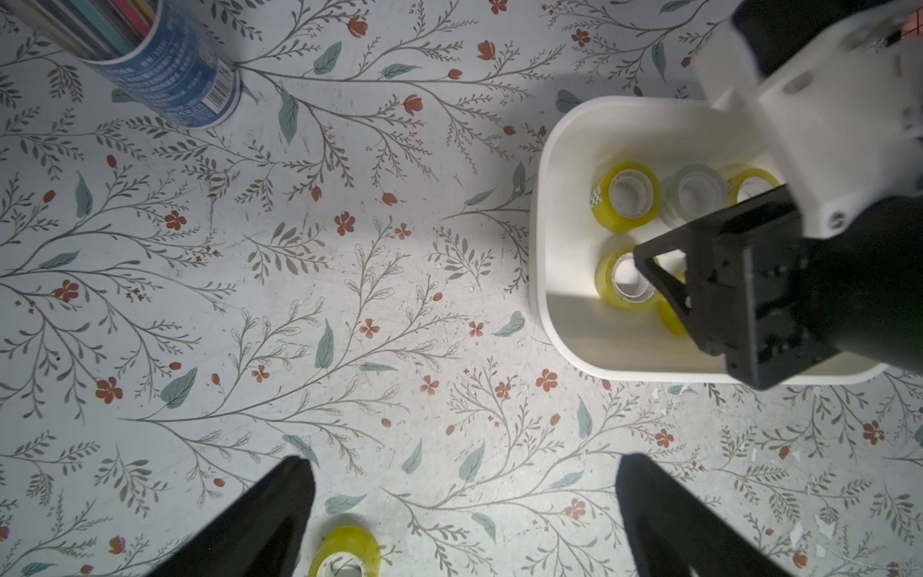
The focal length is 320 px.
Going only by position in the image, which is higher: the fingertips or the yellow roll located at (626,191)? the yellow roll located at (626,191)
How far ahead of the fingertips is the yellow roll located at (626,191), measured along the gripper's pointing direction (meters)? 0.197 meters
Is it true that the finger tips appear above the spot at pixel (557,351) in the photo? no
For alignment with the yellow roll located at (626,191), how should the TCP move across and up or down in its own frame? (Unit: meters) 0.130 meters to the right / 0.037 meters up
